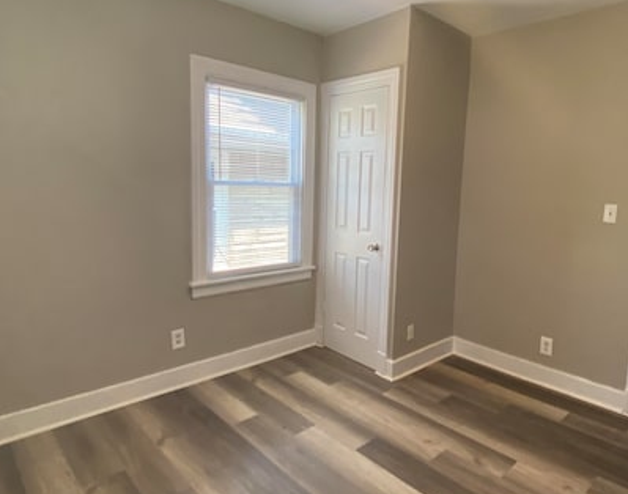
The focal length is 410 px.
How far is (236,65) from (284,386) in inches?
88.9

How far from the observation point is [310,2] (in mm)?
2684

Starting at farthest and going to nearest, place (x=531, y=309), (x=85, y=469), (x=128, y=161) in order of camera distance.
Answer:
1. (x=531, y=309)
2. (x=128, y=161)
3. (x=85, y=469)

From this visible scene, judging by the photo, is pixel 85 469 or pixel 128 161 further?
pixel 128 161

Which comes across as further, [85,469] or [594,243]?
[594,243]

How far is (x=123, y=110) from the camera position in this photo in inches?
96.5

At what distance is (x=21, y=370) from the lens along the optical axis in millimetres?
2309

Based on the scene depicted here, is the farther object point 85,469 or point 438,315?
point 438,315

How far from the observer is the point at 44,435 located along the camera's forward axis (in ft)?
7.73

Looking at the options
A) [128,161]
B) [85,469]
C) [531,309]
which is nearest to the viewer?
[85,469]

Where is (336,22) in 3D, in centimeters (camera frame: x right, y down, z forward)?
(17, -168, 302)

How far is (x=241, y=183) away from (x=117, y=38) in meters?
1.15

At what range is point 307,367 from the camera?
10.6 ft

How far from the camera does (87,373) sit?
8.31 ft

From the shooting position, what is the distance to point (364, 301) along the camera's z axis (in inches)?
126

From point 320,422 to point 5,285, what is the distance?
1870mm

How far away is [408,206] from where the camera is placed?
295 cm

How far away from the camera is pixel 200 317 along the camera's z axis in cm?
295

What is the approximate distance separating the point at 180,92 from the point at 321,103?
1.18 meters

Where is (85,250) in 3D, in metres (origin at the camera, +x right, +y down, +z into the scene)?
(-1.31, 0.01, 2.43)

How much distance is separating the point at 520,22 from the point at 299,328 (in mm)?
2865

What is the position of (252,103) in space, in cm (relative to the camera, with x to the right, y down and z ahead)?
(-44, -107, 301)

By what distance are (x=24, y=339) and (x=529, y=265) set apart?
10.7 ft
